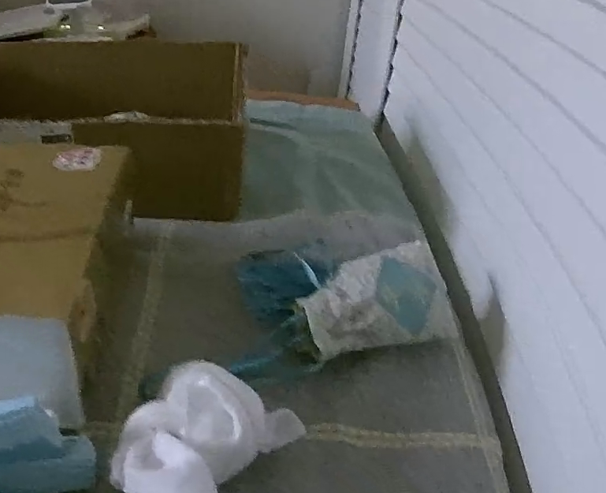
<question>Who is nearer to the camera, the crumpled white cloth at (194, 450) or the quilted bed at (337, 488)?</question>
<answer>The crumpled white cloth, I think.</answer>
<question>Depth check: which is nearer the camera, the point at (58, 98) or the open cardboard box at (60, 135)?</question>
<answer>Going with the open cardboard box at (60, 135).</answer>
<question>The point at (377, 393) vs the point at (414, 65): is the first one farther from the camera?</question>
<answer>no</answer>
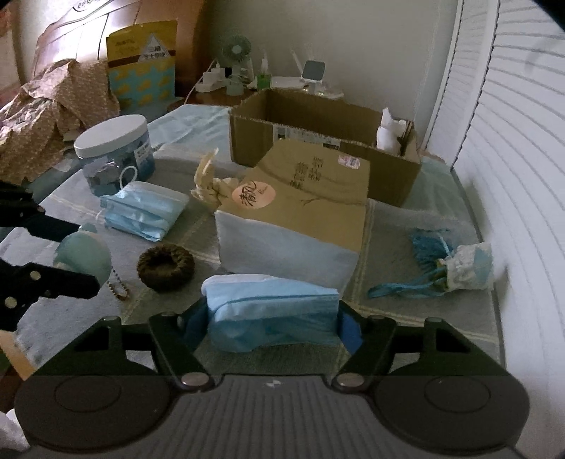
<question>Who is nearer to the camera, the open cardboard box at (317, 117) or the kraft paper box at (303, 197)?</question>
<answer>The kraft paper box, I think.</answer>
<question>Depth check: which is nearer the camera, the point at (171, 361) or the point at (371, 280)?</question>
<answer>Going with the point at (171, 361).</answer>
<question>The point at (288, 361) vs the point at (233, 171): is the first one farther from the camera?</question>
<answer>no</answer>
